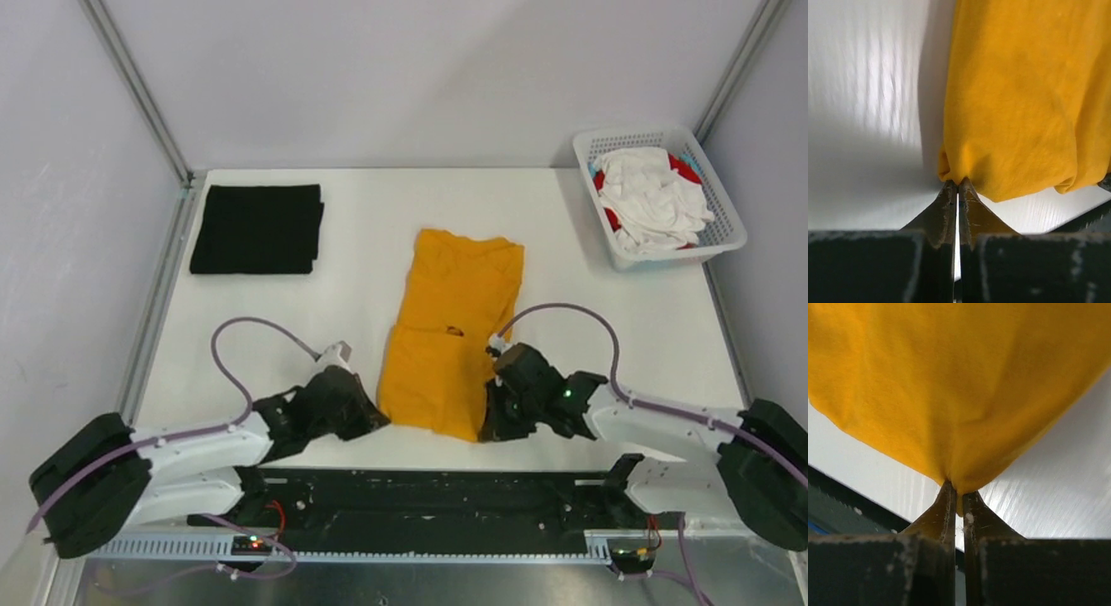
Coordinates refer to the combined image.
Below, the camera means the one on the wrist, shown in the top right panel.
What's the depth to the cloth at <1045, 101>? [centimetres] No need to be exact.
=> About 15 cm
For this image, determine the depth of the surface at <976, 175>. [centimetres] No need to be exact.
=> About 15 cm
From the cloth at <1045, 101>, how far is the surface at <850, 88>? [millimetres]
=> About 104 mm
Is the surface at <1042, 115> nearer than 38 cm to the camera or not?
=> Yes
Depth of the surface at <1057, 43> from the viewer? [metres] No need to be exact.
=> About 0.15 m
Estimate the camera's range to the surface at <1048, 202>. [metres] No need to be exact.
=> About 0.23 m
